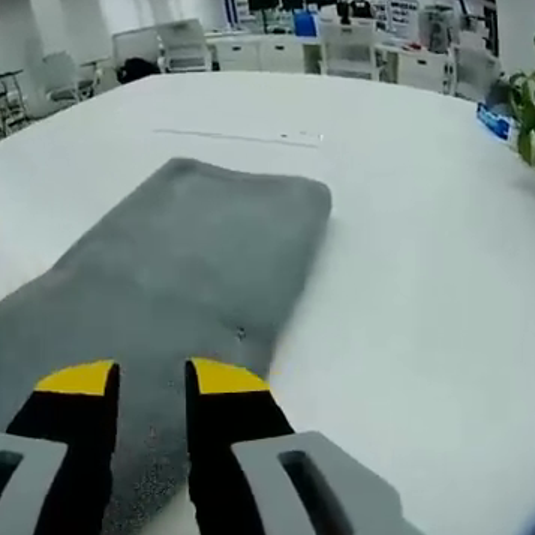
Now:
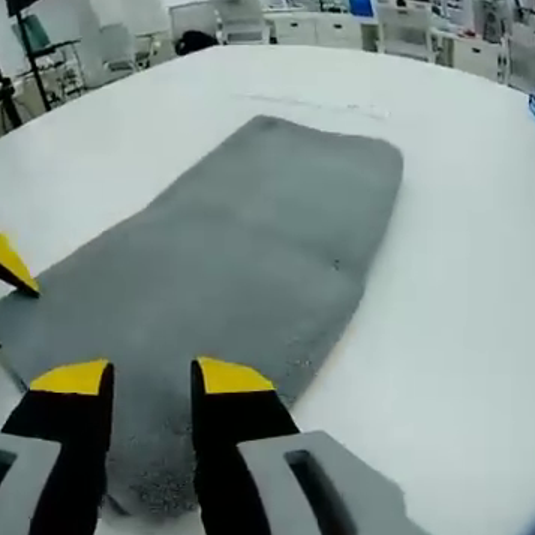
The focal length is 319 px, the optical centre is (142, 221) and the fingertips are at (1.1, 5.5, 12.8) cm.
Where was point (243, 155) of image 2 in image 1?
[154, 205]
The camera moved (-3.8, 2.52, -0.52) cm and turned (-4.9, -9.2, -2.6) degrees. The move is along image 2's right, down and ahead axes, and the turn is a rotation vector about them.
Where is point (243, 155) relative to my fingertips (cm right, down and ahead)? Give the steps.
In image 1: (154, 205)
Lens distortion: too large to triangulate
Depth by eye: about 31.0 cm
Right of the camera: about 10.3 cm
Down from the camera: about -6.8 cm
From the fingertips = (right, down, depth) - fingertips = (10.3, -6.8, 31.0) - (1.1, 5.5, 12.8) = (9.2, -12.3, 18.2) cm
Between the fingers? no
